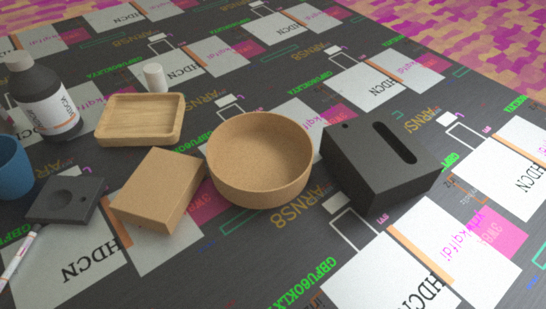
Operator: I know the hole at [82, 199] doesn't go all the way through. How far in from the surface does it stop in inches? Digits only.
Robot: 0.3
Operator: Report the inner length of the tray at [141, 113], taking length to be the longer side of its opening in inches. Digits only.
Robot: 4.3
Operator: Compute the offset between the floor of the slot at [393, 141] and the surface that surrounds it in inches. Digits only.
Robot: 0.6
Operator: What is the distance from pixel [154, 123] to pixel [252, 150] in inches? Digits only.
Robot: 6.5
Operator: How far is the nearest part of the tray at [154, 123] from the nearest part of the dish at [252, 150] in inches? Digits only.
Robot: 2.6
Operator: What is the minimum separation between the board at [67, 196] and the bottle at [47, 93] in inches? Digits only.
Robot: 3.0
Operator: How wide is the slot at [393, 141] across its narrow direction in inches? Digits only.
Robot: 0.8
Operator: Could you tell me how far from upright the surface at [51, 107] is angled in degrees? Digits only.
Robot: 0
